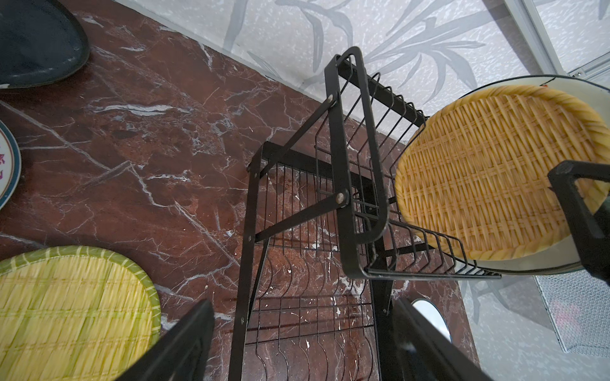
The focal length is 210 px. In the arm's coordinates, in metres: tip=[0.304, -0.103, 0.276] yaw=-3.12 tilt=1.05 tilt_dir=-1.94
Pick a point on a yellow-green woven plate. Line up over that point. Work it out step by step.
Yellow-green woven plate: pixel (65, 303)
Going straight down, the gripper lands at: (197, 306)
Error right in the picture ≈ -0.131 m
Error up in the picture ≈ 0.003 m
Picture right, in the arm's axes = (cos(yaw), sin(yaw)) = (cos(-3.12), sin(-3.12)) = (-1.000, -0.022)
Picture up, in the arm's axes = (-sin(yaw), cos(yaw)) = (0.022, -1.000)
Move = error right × picture right + error up × picture up = -0.131 × (-1.000, -0.022) + 0.003 × (0.022, -1.000) = (0.131, 0.000) m
New position = tip + move = (0.304, -0.103) + (0.131, 0.000) = (0.435, -0.103) m
Distance to move = √(0.131² + 0.000²) = 0.131 m
Lined up to begin with (within 0.02 m)? 0.131 ≥ 0.02, so no
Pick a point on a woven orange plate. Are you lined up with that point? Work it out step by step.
Woven orange plate: pixel (488, 171)
Going straight down, the gripper lands at: (197, 306)
Error right in the picture ≈ 0.226 m
Error up in the picture ≈ 0.124 m
Picture right, in the arm's axes = (cos(yaw), sin(yaw)) = (cos(-3.12), sin(-3.12)) = (-1.000, -0.022)
Picture up, in the arm's axes = (-sin(yaw), cos(yaw)) = (0.022, -1.000)
Move = error right × picture right + error up × picture up = 0.226 × (-1.000, -0.022) + 0.124 × (0.022, -1.000) = (-0.223, -0.129) m
New position = tip + move = (0.304, -0.103) + (-0.223, -0.129) = (0.081, -0.232) m
Distance to move = √((-0.223)² + (-0.129)²) = 0.258 m
Lined up (within 0.02 m)? 0.258 ≥ 0.02, so no
